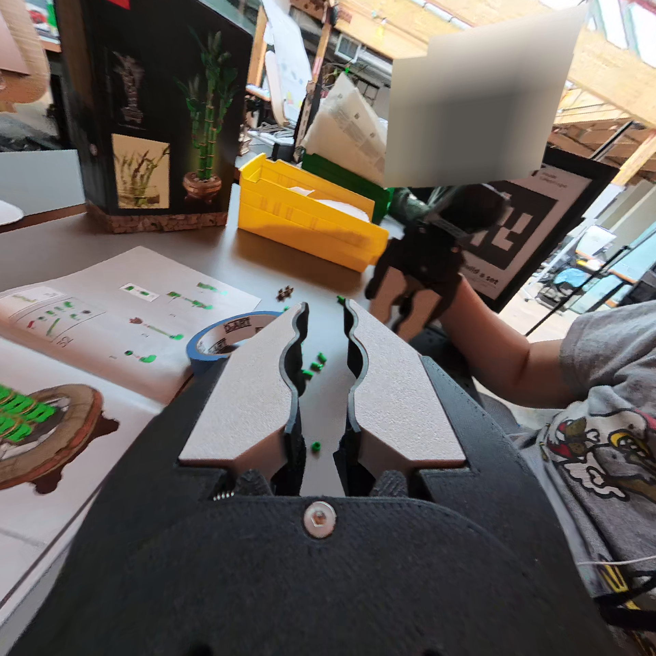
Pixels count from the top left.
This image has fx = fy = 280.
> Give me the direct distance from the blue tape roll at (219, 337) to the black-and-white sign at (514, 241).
60.9 cm
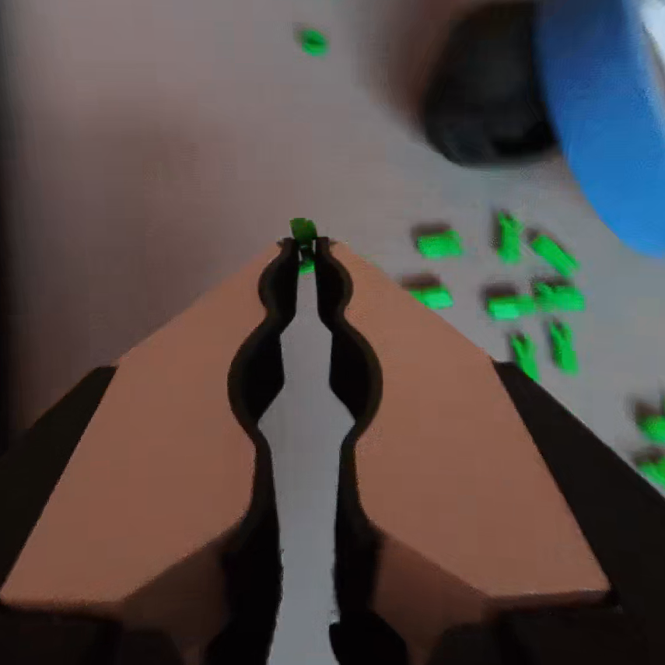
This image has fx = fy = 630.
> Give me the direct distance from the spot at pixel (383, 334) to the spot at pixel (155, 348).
3.7 cm
